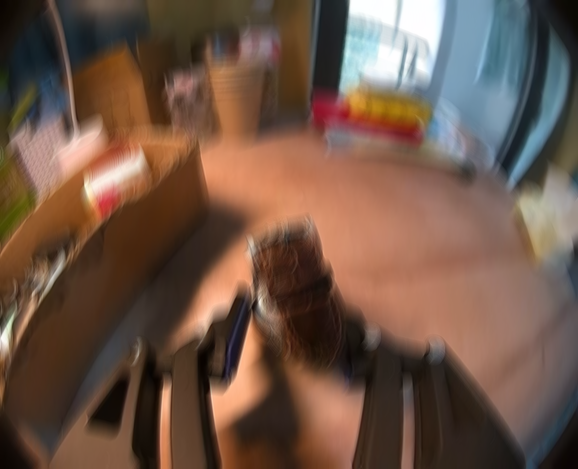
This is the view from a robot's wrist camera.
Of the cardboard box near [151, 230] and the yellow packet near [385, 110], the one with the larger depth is the yellow packet.
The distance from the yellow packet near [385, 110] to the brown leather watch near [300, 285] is 297mm.
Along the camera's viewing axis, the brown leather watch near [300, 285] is 89mm out.
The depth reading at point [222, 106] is 238mm.
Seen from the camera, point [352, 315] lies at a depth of 95mm.
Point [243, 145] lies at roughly 278mm from the camera.
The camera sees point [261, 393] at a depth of 101mm.
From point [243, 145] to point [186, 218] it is 158mm.
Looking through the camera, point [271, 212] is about 194mm away.
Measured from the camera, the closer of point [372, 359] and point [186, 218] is point [372, 359].
